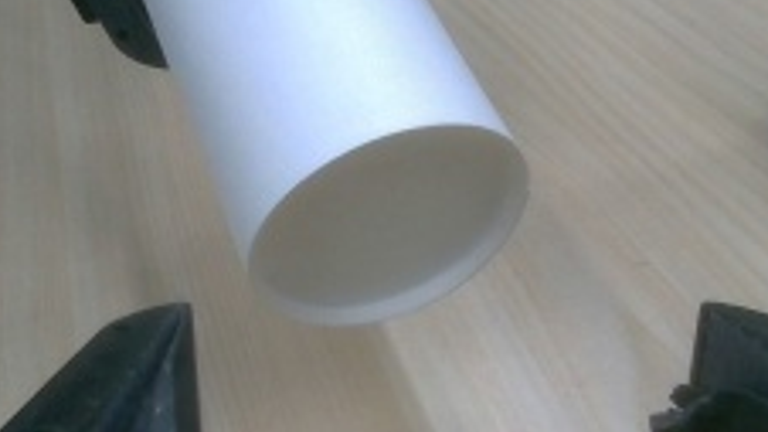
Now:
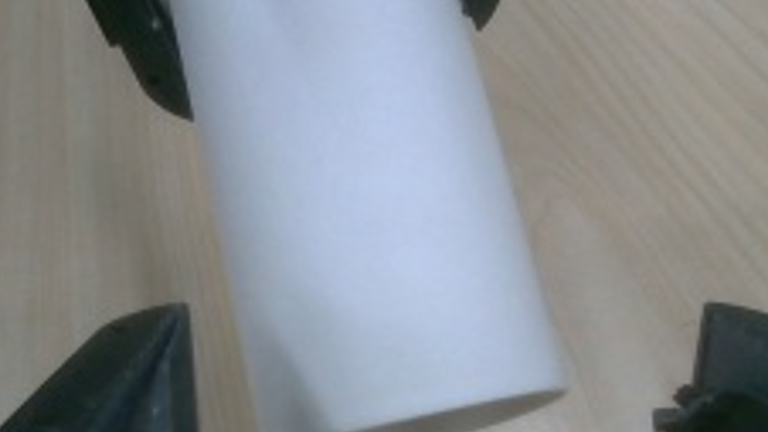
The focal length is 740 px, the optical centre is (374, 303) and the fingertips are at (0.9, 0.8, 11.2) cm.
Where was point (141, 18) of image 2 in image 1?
out of view
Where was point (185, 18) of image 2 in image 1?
out of view
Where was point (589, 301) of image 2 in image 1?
[547, 254]
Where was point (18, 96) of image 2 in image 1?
[13, 136]
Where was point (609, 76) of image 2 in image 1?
[551, 66]
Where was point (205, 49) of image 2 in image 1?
out of view
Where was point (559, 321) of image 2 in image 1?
[520, 273]
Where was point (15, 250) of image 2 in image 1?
[17, 264]
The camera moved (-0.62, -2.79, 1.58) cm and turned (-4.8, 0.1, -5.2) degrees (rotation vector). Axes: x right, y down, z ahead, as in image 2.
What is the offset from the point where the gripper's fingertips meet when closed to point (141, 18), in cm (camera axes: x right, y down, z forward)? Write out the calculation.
Same point in image 1: out of view, so can't triangulate
Estimated depth ~ 13.6 cm
Right of the camera = (x - centre x) * depth / focal length = (141 - 374) * 13.6 / 740 = -4.3 cm
Down from the camera = (y - centre y) * depth / focal length = (18 - 303) * 13.6 / 740 = -5.2 cm
From the fingertips = (right, down, depth) - fingertips = (-4.3, -5.2, 13.6) - (0.9, 0.8, 11.2) = (-5.2, -6.0, 2.4) cm
Is that point where the fingertips would close? no
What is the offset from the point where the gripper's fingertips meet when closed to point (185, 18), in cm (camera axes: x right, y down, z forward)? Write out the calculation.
Same point in image 1: out of view, so can't triangulate
Estimated depth ~ 12.8 cm
Right of the camera = (x - centre x) * depth / focal length = (185 - 374) * 12.8 / 740 = -3.3 cm
Down from the camera = (y - centre y) * depth / focal length = (18 - 303) * 12.8 / 740 = -4.9 cm
From the fingertips = (right, down, depth) - fingertips = (-3.3, -4.9, 12.8) - (0.9, 0.8, 11.2) = (-4.2, -5.7, 1.6) cm
Is that point where the fingertips would close? no
